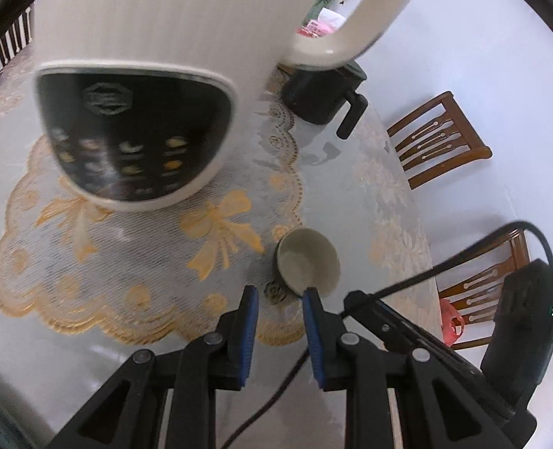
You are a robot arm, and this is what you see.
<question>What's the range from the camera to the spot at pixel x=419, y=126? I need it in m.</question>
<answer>Around 0.907 metres.</answer>
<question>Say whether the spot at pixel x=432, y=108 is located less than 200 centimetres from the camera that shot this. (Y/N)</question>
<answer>Y.</answer>
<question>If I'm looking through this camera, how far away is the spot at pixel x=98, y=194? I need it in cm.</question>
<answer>Around 11.2 centimetres.</answer>
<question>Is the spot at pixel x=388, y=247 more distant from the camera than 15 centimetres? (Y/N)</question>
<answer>Y.</answer>
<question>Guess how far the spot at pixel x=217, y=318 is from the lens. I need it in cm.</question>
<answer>Around 16.1 centimetres.</answer>
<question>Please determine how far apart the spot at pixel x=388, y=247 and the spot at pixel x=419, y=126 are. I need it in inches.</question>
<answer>Around 37.9 inches.</answer>
